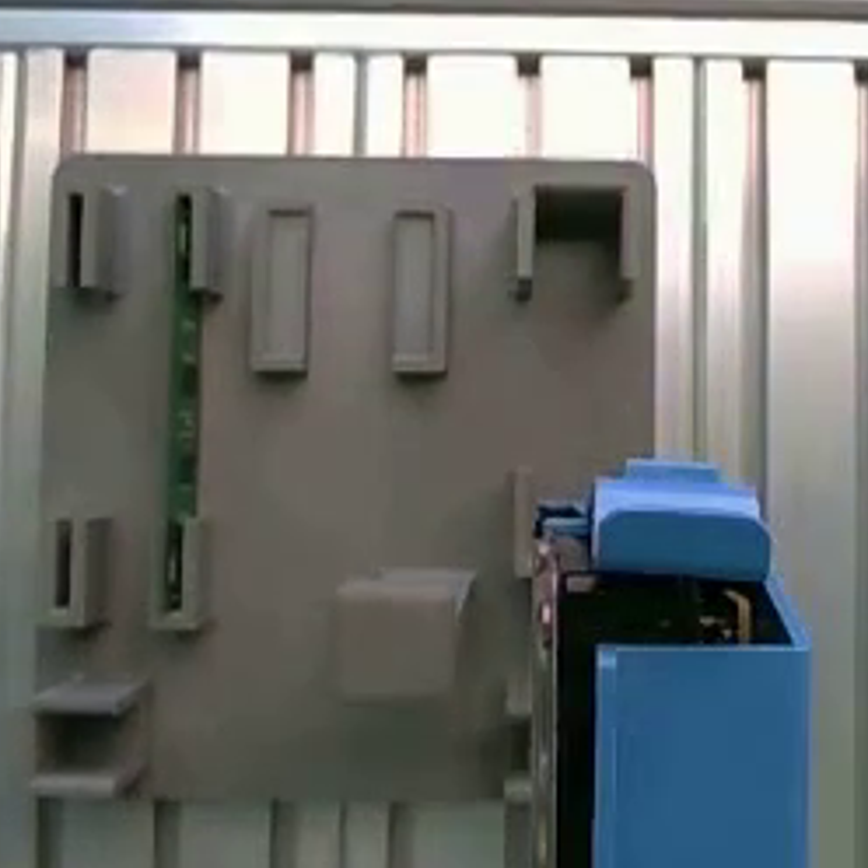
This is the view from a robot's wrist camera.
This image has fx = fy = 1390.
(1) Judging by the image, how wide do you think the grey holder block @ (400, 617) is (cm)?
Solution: 3.0
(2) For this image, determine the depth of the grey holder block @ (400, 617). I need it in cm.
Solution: 32.8
